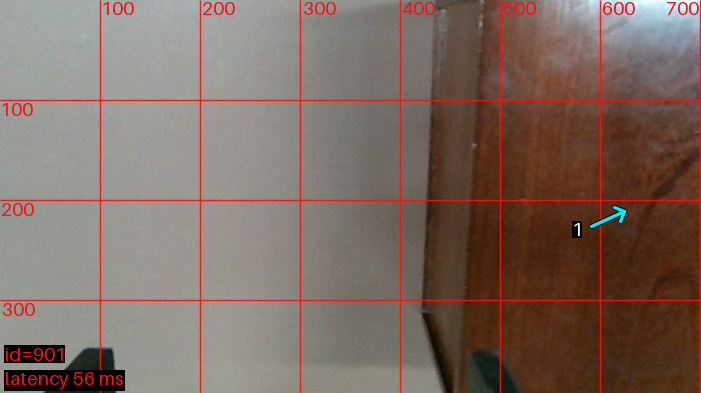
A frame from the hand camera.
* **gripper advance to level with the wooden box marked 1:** 259 millimeters
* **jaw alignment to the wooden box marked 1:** 219 millimeters to the right; 0 millimeters up
